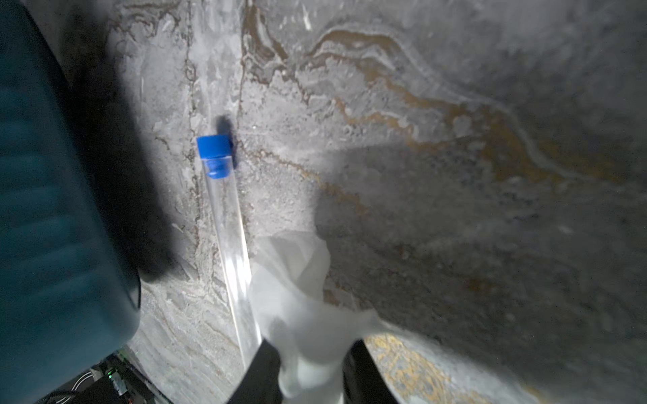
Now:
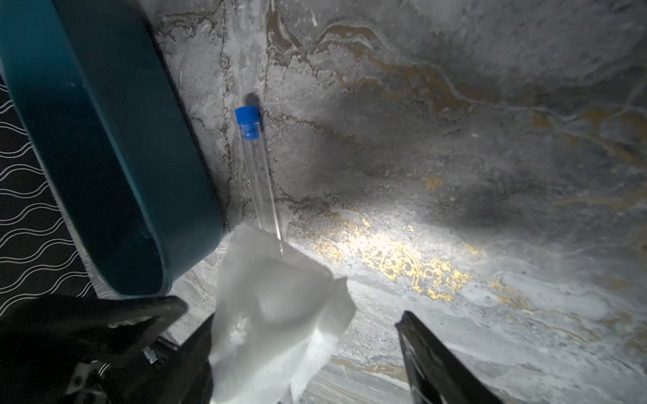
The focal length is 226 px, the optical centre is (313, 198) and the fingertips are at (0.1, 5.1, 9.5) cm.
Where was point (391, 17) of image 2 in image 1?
[429, 20]
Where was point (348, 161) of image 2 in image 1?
[348, 227]
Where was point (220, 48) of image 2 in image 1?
[185, 53]
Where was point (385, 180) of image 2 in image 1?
[401, 266]
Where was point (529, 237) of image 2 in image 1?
out of view
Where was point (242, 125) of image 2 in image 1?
[206, 160]
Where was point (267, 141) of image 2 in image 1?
[240, 181]
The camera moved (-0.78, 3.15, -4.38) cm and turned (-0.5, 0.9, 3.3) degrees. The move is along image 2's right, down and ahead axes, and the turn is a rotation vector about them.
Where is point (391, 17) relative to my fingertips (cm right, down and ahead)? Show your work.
Same point in image 1: (429, 20)
Lens distortion: small
Corrected for the turn = (429, 20) rotated by (0.5, -0.9, -3.3) degrees = (415, 12)
Parallax in x = 415 - 391 = 24 px
Pixels from centre = 415 - 313 = 102 px
Depth = (focal length · move right - pixels from centre · move ahead) / parallax = (226 · (-0.78) - 102 · (-4.38)) / 24 = (-176.28 - (-446.76)) / 24 = 270.48 / 24 = 11.3 cm
Right of the camera ≈ 3.9 cm
Down from the camera ≈ -8.5 cm
From the fingertips = (right, down, depth) - fingertips = (3.9, -8.5, 11.3) - (0.1, 5.1, 9.5) = (3.8, -13.6, 1.8) cm
Is that point where the fingertips would close? no
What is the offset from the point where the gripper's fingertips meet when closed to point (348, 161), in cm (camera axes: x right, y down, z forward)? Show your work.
Same point in image 1: (348, 227)
Lens distortion: small
Corrected for the turn = (348, 227) rotated by (0.5, -0.9, -3.3) degrees = (346, 223)
Parallax in y = 223 - 161 = 62 px
Pixels from centre = 223 - 198 = 25 px
Depth = (focal length · move down - pixels from centre · move ahead) / parallax = (226 · 3.15 - 25 · (-4.38)) / 62 = (711.9 - (-109.5)) / 62 = 821.4 / 62 = 13.2 cm
Right of the camera ≈ 2.0 cm
Down from the camera ≈ -2.0 cm
From the fingertips = (right, down, depth) - fingertips = (2.0, -2.0, 13.2) - (0.1, 5.1, 9.5) = (1.9, -7.1, 3.7) cm
Is that point where the fingertips would close? no
